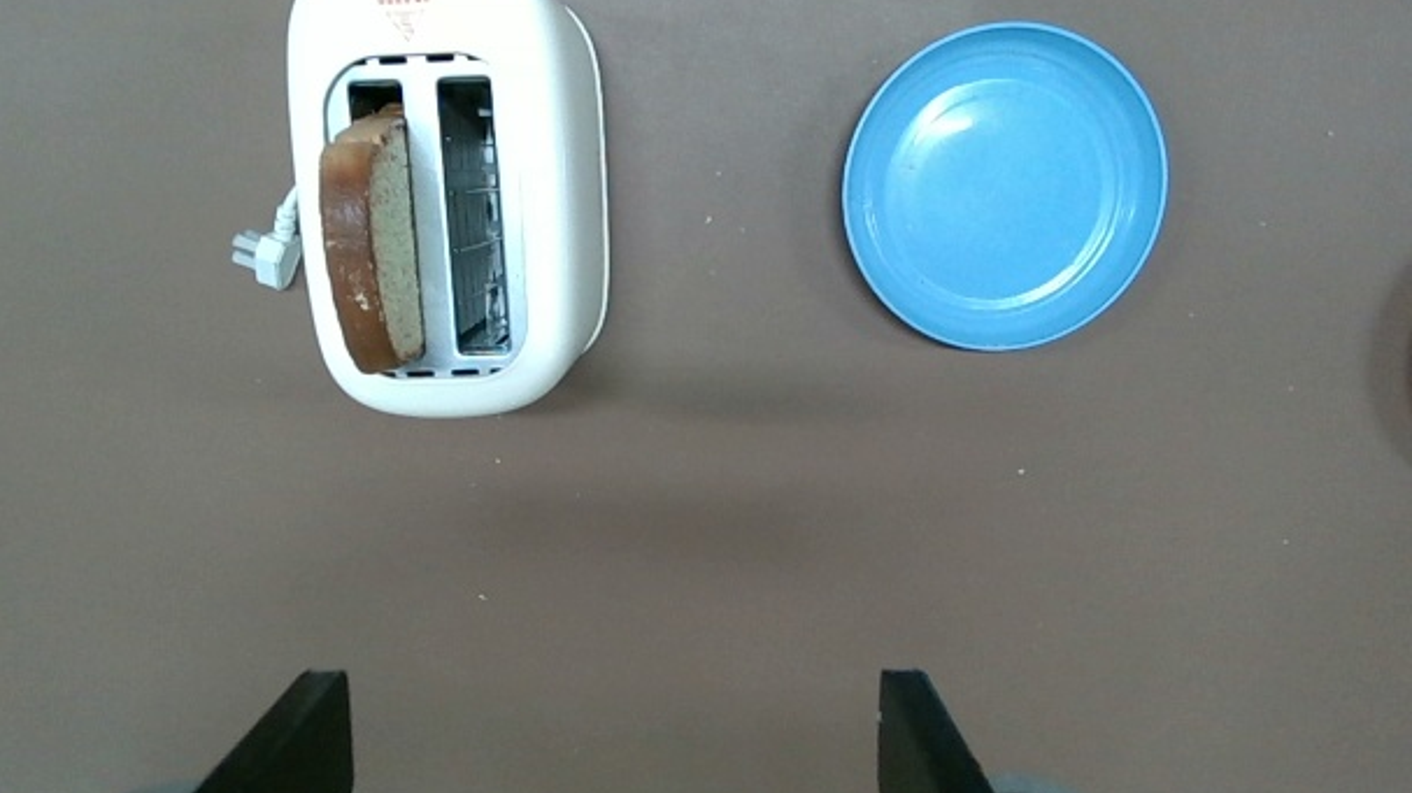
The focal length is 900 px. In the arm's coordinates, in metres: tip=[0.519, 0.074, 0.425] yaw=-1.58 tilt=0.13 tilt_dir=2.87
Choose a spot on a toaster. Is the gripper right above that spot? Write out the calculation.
Toaster: at (545, 191)
Where the gripper would land: (682, 302)
Offset right in the image ≈ -0.059 m
Offset up in the image ≈ 0.078 m
Image right, in the arm's axes = (cos(yaw), sin(yaw)) = (cos(-1.58), sin(-1.58)) = (-0.009, -1.000)
Image up, in the arm's axes = (-sin(yaw), cos(yaw)) = (1.000, -0.009)
Move = offset right * image right + offset up * image up = -0.059 * (-0.009, -1.000) + 0.078 * (1.000, -0.009) = (0.079, 0.058) m
New position = tip + move = (0.519, 0.074) + (0.079, 0.058) = (0.598, 0.132) m
Length of the move = sqrt(0.079^2 + 0.058^2) = 0.098 m
Lined up (within 0.02 m)? 0.098 >= 0.02, so no
